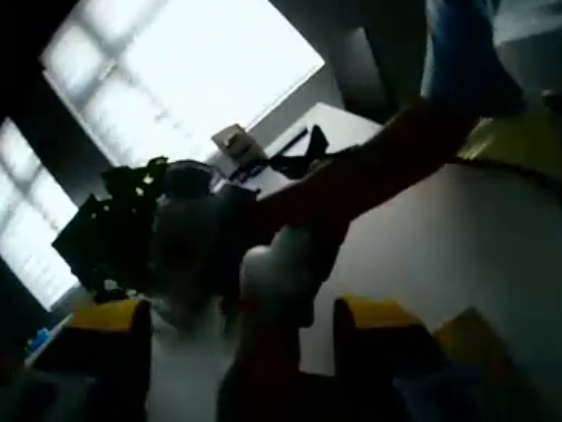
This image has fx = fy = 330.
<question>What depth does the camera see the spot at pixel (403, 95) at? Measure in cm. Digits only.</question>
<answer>221.0</answer>
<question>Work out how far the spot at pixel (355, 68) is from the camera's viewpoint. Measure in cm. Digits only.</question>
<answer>108.5</answer>
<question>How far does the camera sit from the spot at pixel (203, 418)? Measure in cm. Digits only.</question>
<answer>32.2</answer>
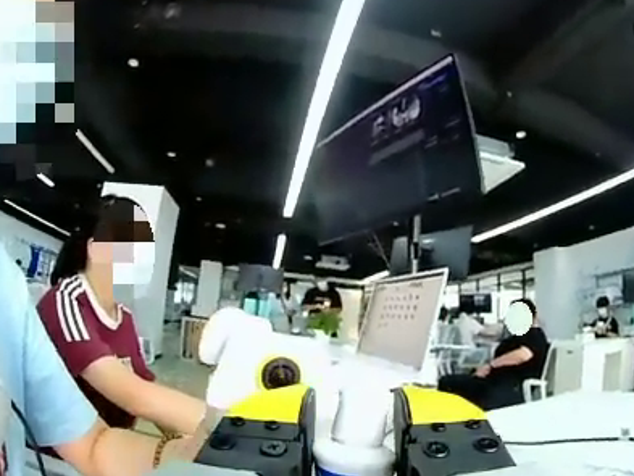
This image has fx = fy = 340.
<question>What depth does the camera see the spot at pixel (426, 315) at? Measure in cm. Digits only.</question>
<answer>69.0</answer>
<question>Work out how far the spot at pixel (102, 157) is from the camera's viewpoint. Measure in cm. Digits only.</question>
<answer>406.5</answer>
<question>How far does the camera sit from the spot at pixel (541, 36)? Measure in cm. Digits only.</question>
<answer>187.0</answer>
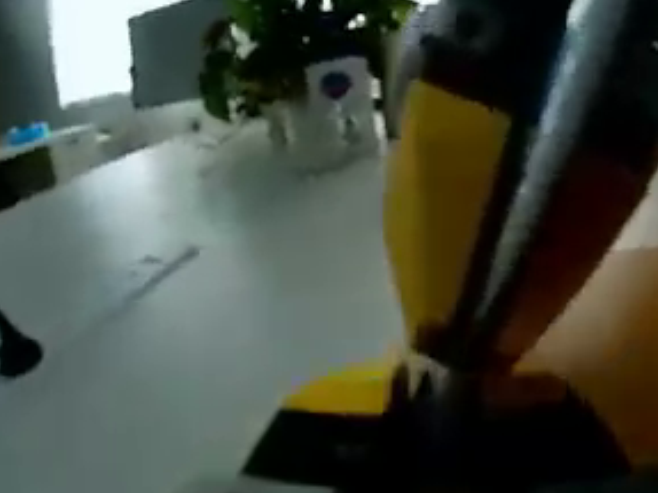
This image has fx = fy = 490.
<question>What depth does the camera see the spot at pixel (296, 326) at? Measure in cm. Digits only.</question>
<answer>28.4</answer>
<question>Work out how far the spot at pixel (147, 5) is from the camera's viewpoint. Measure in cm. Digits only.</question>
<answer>290.4</answer>
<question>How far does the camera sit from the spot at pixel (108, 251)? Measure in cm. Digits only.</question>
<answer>46.4</answer>
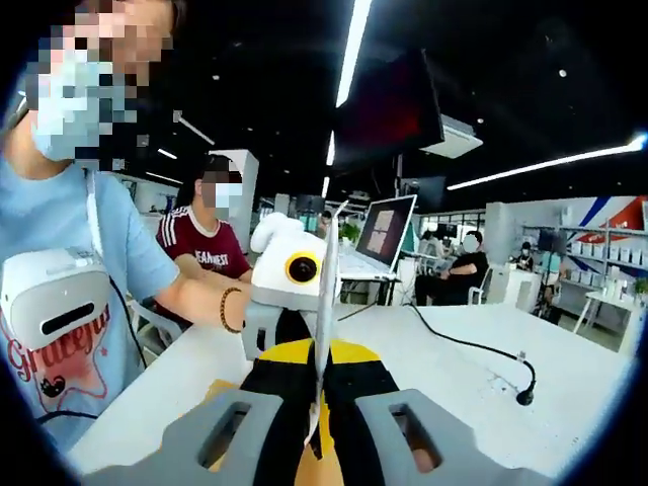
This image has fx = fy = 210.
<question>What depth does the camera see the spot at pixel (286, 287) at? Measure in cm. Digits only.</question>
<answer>16.5</answer>
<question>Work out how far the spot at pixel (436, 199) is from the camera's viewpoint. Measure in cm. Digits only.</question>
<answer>169.8</answer>
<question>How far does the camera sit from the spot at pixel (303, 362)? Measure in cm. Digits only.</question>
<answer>7.9</answer>
